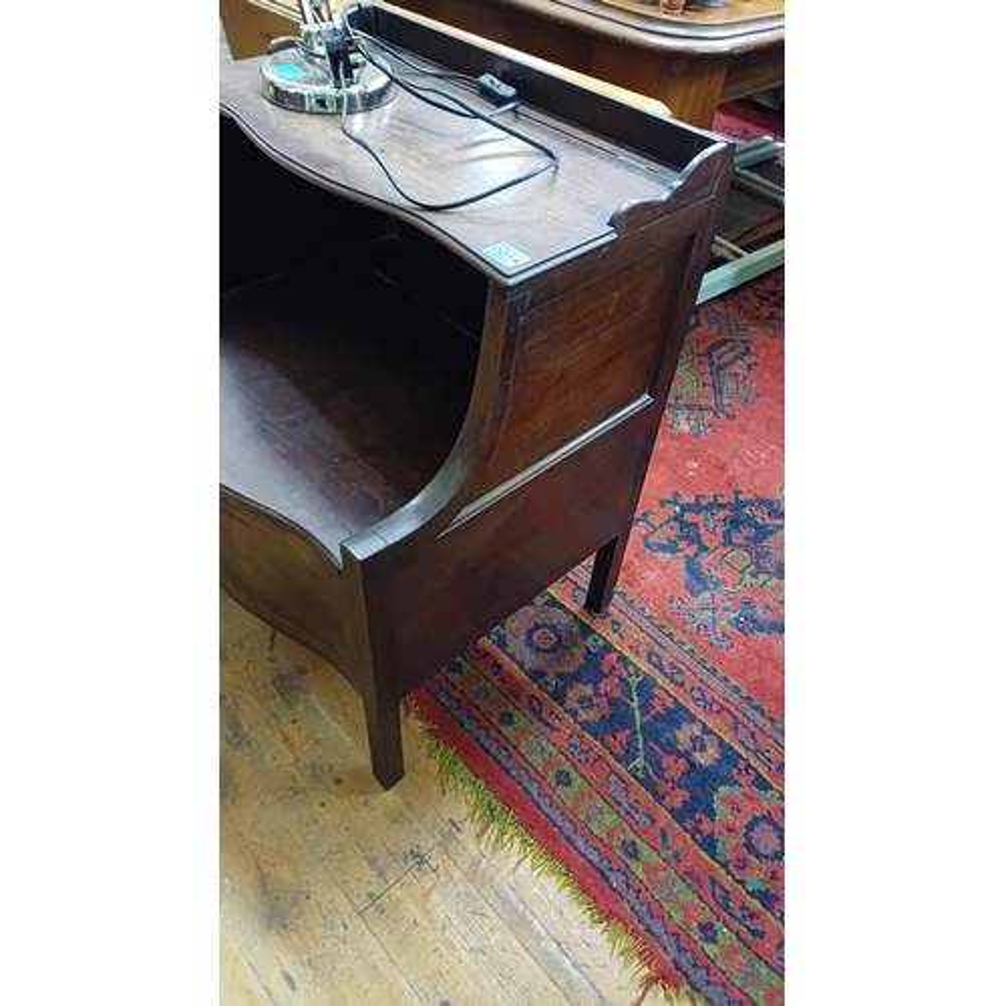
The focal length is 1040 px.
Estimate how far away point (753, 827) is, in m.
1.341
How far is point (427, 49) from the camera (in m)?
1.248
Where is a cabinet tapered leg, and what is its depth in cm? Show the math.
Position in the image: (385, 737)
Edge pixels: (377, 689), (389, 787)
Span in the image = sqrt((389 - 377)**2 + (787 - 689)**2) = 99 px
Physical span ~ 12.0 cm
Distance = focal length * physical span / span in the image = 1040 * 12.0 / 99 = 126.1 cm
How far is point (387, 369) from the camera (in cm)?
129.9
